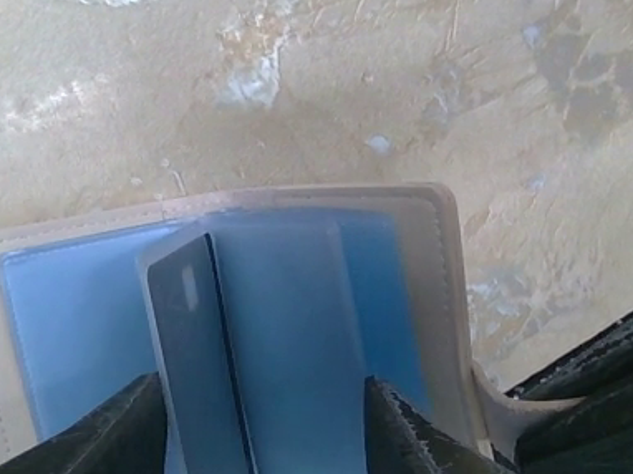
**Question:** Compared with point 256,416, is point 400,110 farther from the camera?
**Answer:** Yep

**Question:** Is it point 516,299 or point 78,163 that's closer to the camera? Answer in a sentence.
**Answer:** In this photo, of point 516,299 and point 78,163, the one closer to the camera is point 78,163.

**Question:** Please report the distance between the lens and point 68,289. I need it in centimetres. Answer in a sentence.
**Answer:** The photo places point 68,289 at a depth of 17.7 centimeters.

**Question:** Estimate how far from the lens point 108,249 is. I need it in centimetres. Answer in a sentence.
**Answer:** The camera sees point 108,249 at a depth of 18.2 centimeters.

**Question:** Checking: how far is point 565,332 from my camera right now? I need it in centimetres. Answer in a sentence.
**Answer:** The distance from the camera to point 565,332 is 26.0 centimeters.

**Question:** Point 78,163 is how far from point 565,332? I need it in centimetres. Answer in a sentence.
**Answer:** The vector from point 565,332 to point 78,163 has a length of 19.4 centimeters.

